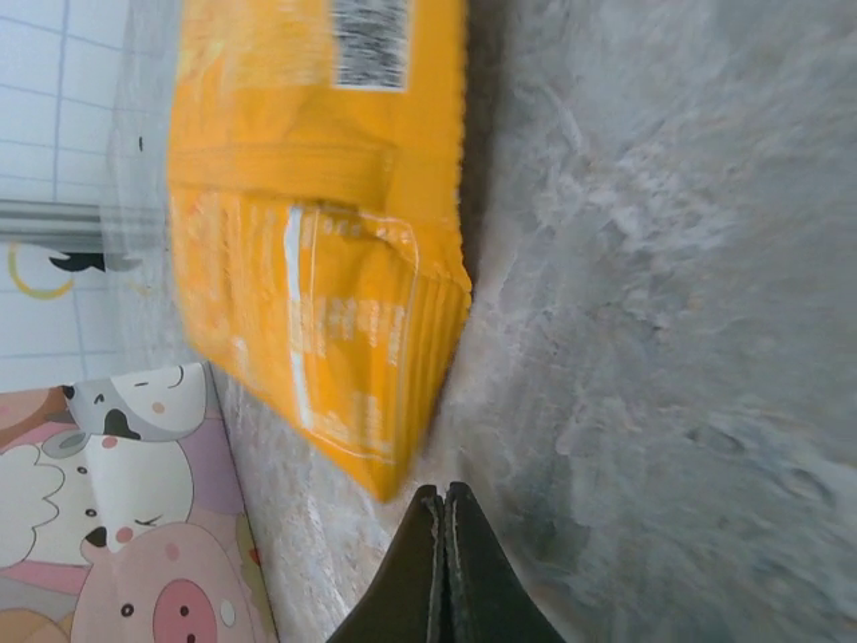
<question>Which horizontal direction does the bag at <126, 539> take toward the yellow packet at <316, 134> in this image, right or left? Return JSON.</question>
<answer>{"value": "right"}</answer>
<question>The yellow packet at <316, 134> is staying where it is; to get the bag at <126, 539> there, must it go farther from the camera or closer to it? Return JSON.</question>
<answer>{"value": "closer"}</answer>
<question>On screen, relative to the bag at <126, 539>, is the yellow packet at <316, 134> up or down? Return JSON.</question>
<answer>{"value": "up"}</answer>
